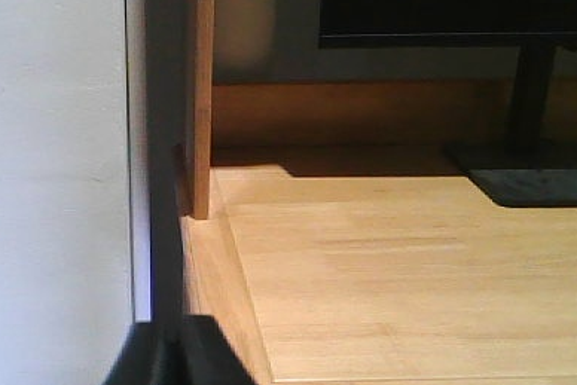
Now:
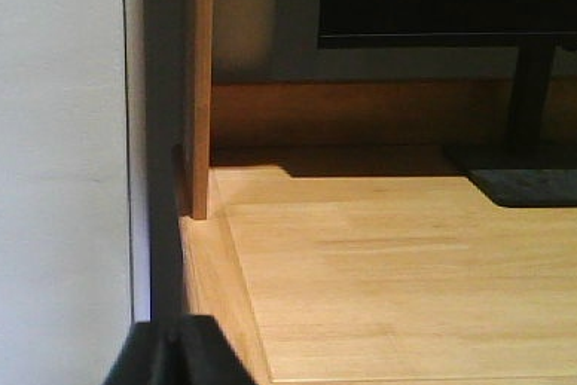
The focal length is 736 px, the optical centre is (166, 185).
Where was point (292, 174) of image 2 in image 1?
[293, 174]
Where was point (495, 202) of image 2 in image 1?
[496, 202]
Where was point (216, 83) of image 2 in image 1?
[216, 83]
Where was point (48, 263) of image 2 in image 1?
[48, 263]
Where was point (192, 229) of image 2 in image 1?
[193, 229]
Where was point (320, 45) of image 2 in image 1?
[321, 45]
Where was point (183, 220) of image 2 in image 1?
[184, 220]
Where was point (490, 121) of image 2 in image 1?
[490, 121]
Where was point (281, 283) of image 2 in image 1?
[282, 283]
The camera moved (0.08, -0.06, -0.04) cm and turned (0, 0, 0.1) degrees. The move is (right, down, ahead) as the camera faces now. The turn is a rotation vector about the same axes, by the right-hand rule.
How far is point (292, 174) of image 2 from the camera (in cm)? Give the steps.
Same point in image 1: (293, 174)
Lens distortion: small
Without the rotation = (293, 174) rotated by (0, 0, -0.1) degrees = (293, 174)
Parallax in x = 293 − 292 = 1 px, too small to triangulate
Depth ≈ 83.8 cm
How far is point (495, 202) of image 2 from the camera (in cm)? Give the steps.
Same point in image 1: (496, 202)
Lens distortion: small
Without the rotation = (496, 202) rotated by (0, 0, -0.1) degrees = (496, 201)
Parallax in x = 496 − 495 = 1 px, too small to triangulate
Depth ≈ 75.4 cm
